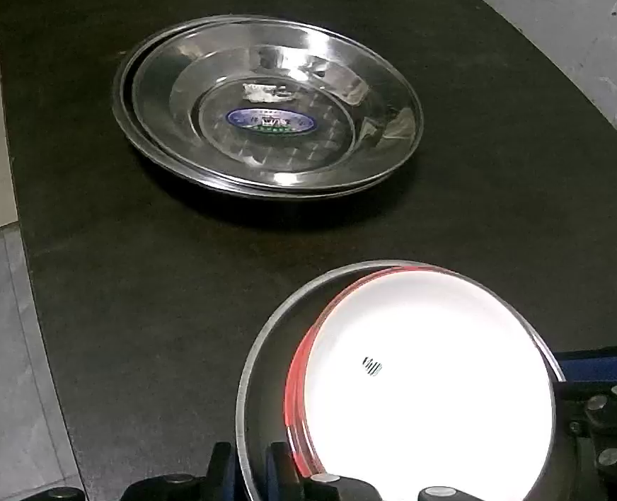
Operator: I'm checking: point (94, 90) further than 5 in from the camera?
1: Yes
2: No
Robot: 1
Operator: From this vantage point, how far off is point (105, 44)?
1: 9.2 in
2: 13.4 in
Robot: 2
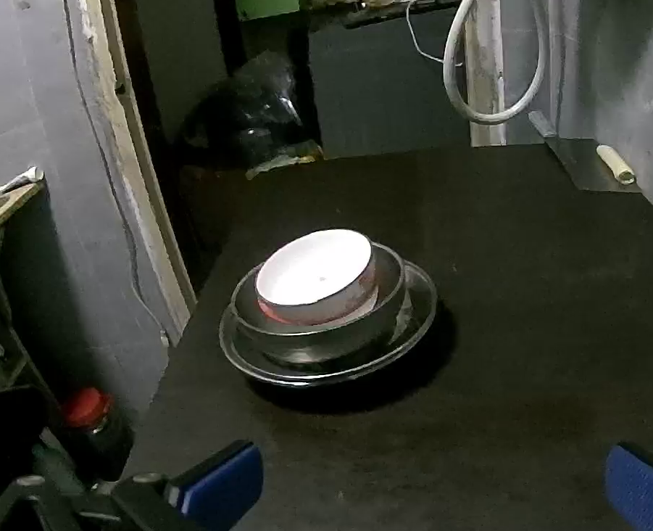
Operator: I'm checking: point (88, 342) further than 100 in from the camera?
1: Yes
2: No
Robot: 2
Operator: From this vantage point, how far off is point (111, 418)?
1: 96.1 in
2: 51.5 in
3: 179.4 in
Robot: 2
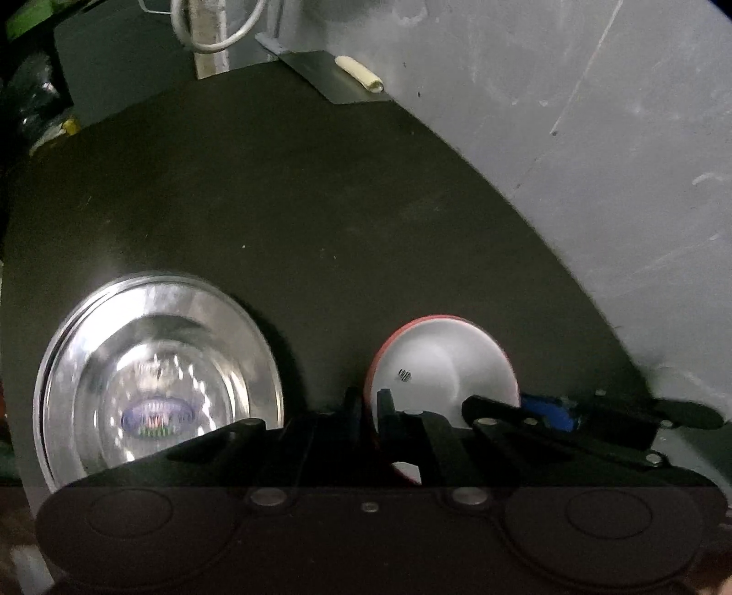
Operator: I'm checking: point (113, 221) further than 3.7 in from the camera?
1: Yes
2: No
Robot: 1
Operator: From this vantage point, how far off is point (271, 123)?
1: 12.2 in
2: 26.4 in
3: 5.6 in
Robot: 1
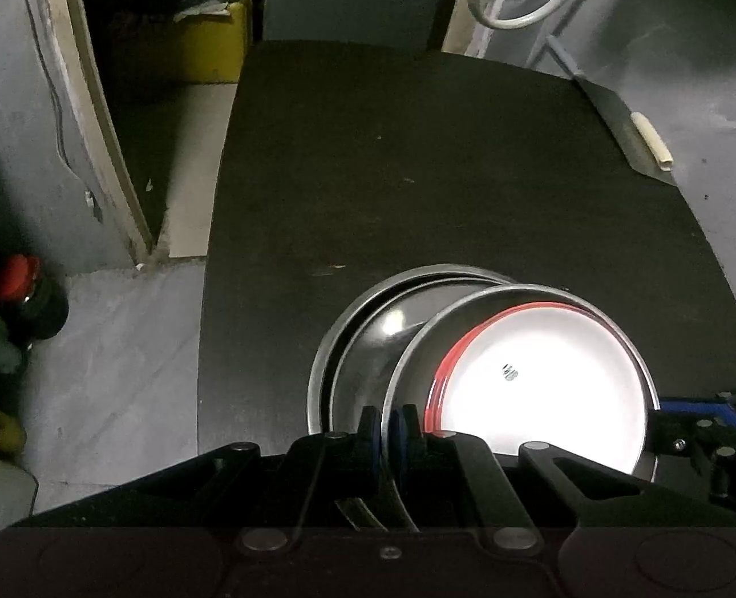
Operator: I'm checking: point (375, 336) further than 4.4 in from the camera?
1: No
2: Yes
Robot: 2
Operator: From this vantage point, how far off is point (525, 324)?
1: 4.1 in
2: 17.4 in
3: 6.6 in
4: 10.7 in
Robot: 3
